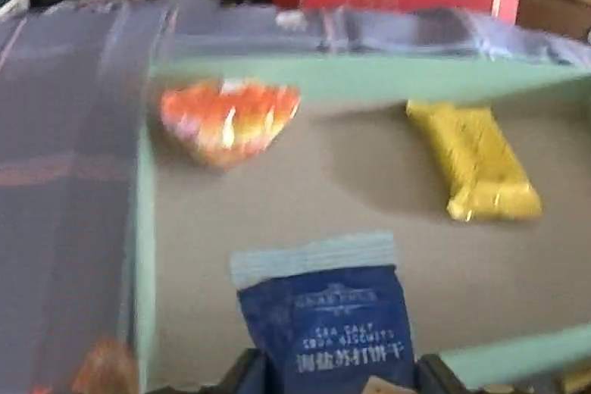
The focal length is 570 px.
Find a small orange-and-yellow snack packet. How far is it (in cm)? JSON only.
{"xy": [226, 120], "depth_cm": 33.0}
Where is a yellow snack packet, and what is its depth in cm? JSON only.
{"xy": [476, 169], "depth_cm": 37.7}
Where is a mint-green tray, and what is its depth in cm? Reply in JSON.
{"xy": [142, 226], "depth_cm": 28.7}
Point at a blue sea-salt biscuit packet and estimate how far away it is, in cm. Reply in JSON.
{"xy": [333, 348], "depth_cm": 15.1}
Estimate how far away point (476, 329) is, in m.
0.32
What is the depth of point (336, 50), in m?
0.51
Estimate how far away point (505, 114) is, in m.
0.46
